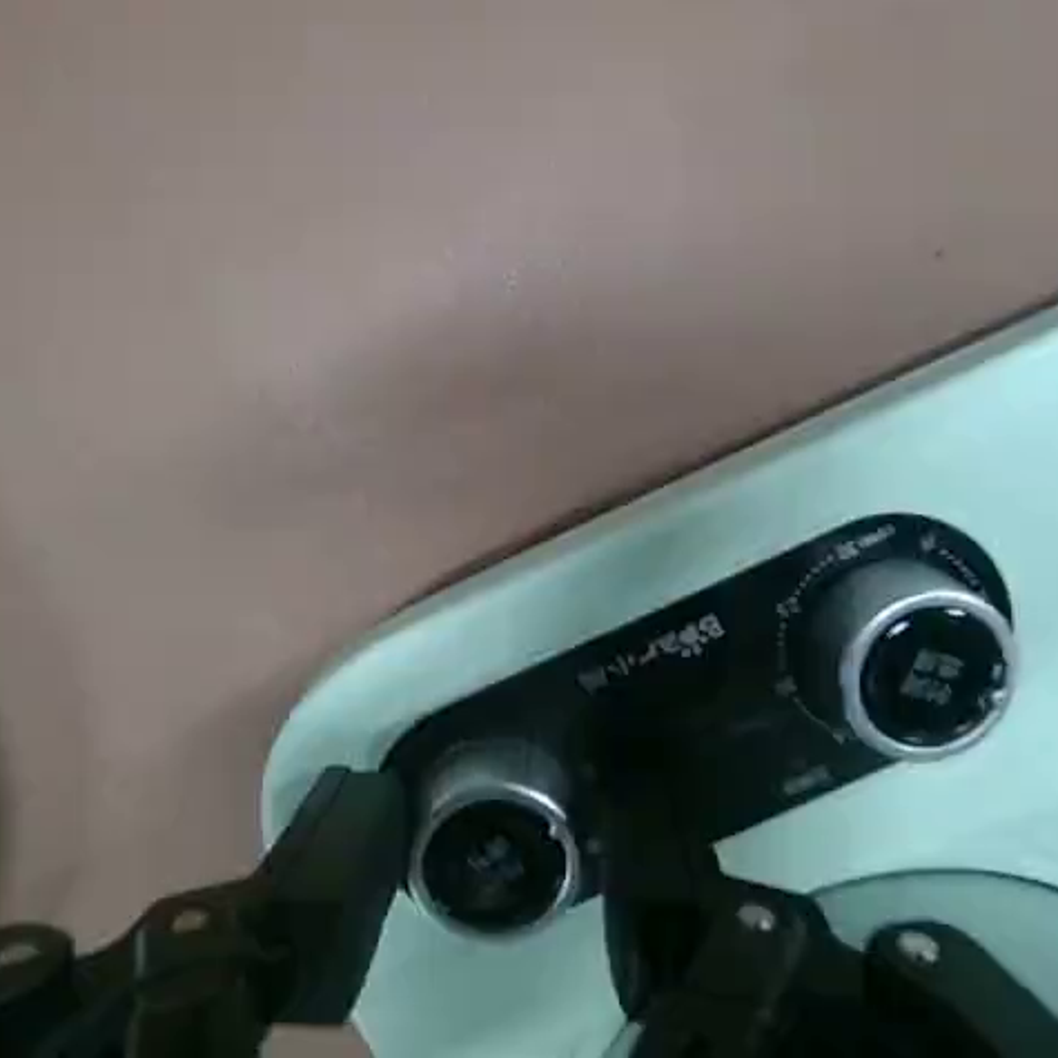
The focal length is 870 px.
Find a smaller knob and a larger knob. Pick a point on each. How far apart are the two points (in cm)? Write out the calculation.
Smaller knob: at (493, 845), depth ≈ 14.4 cm
Larger knob: at (925, 660), depth ≈ 14.2 cm
Gap across the image ≈ 7.8 cm
Depth gap = 14.4 − 14.2 = 0.2 cm
Distance = √(gap across the image² + depth gap²) = √(7.8² + 0.2²) = 7.8 cm
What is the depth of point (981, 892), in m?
0.170
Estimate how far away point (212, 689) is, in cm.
22.3
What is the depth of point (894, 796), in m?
0.167
